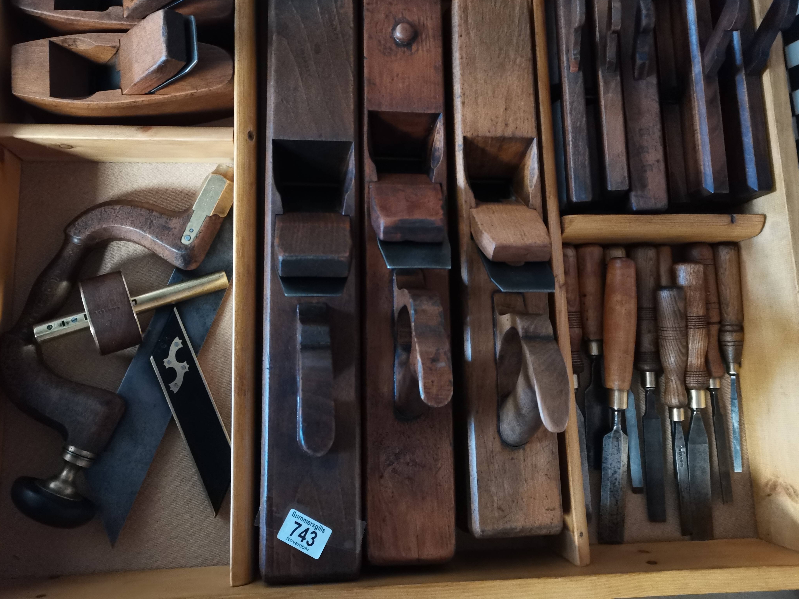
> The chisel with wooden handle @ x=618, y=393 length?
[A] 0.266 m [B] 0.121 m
[A]
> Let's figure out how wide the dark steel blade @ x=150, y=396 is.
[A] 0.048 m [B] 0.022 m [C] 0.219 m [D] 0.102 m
[A]
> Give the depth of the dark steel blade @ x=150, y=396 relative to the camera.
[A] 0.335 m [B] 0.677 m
[B]
